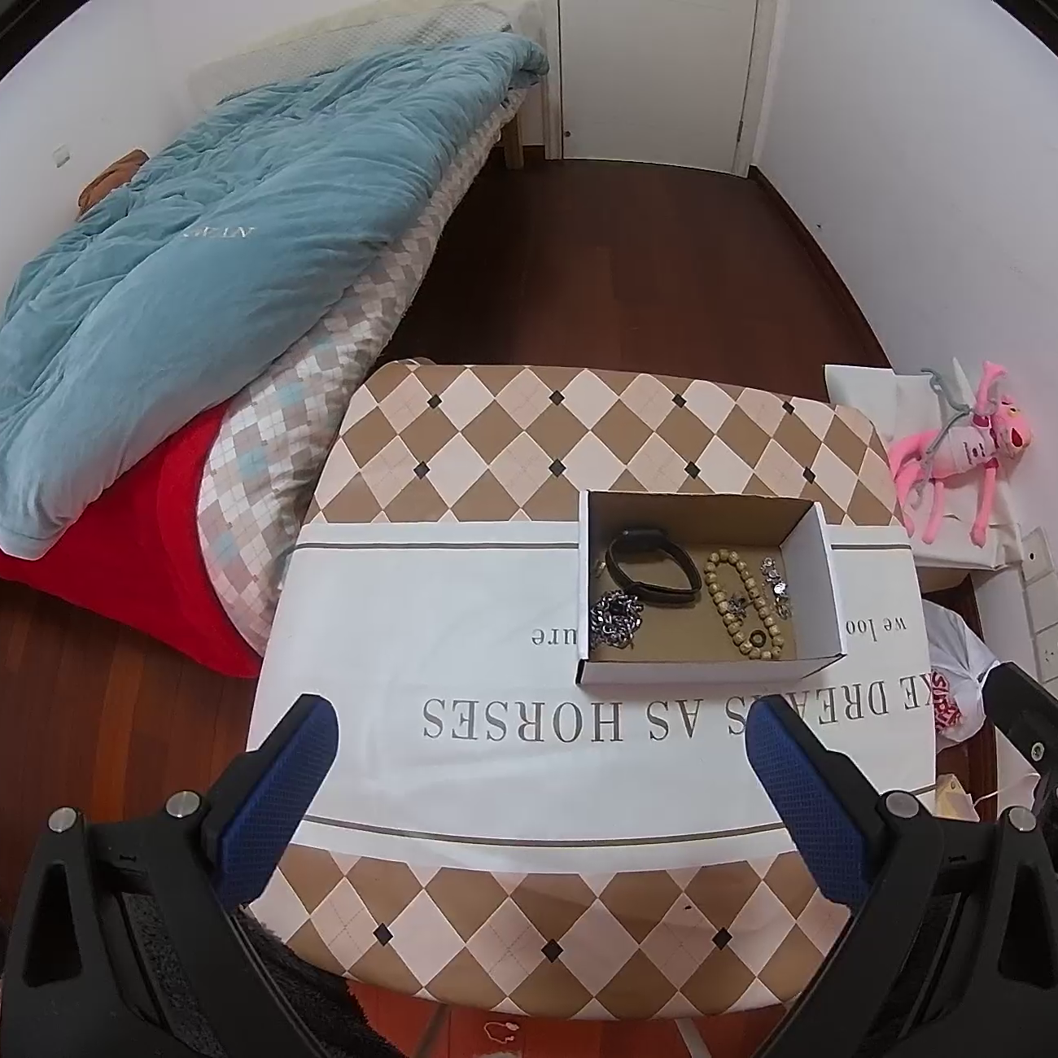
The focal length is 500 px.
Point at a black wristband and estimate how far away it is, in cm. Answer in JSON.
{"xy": [636, 541], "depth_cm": 37.1}
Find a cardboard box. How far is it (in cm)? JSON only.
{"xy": [681, 644], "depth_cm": 35.8}
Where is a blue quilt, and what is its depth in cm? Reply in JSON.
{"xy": [198, 269], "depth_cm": 36.3}
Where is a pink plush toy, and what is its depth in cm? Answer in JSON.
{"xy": [930, 453], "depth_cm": 68.0}
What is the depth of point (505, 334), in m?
1.170
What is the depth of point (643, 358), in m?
1.121
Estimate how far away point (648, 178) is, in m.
1.639
